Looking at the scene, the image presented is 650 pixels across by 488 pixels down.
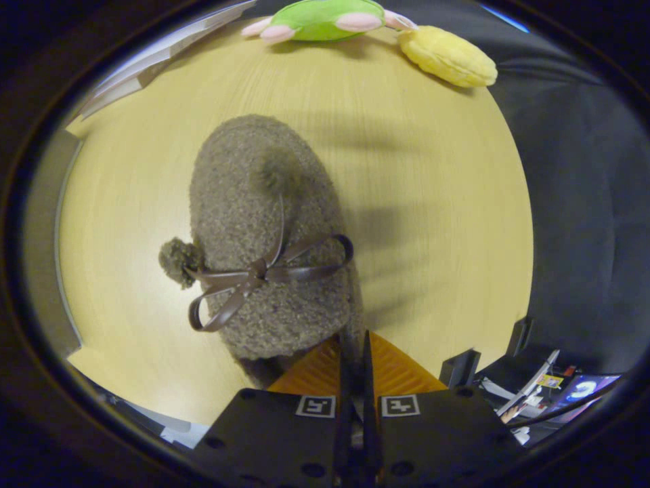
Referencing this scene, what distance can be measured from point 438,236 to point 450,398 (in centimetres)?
17.6

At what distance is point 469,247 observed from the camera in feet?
0.678

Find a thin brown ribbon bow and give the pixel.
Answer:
(258,274)

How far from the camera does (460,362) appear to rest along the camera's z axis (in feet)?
0.620

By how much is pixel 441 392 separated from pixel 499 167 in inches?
13.74

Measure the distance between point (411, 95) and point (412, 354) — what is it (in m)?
0.351

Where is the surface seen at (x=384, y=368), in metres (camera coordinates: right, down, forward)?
(0.028, 0.071, 0.091)

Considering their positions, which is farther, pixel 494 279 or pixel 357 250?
pixel 494 279

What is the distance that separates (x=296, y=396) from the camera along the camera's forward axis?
67 millimetres

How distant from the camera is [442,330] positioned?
7.54 inches

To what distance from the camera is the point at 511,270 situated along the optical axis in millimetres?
227

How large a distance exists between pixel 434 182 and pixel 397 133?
0.233 feet

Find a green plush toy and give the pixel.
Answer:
(326, 19)

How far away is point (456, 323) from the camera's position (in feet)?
0.645

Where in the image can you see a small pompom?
(179, 261)

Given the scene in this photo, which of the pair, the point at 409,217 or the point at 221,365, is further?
the point at 409,217

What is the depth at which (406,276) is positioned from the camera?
0.185m

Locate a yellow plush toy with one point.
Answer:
[448,56]

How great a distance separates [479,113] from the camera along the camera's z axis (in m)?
0.245

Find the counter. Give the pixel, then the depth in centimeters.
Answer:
[428,224], 19.4 centimeters

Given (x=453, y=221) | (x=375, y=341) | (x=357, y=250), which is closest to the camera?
(x=375, y=341)

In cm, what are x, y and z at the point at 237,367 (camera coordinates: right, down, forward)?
(-7.7, 11.3, 14.6)
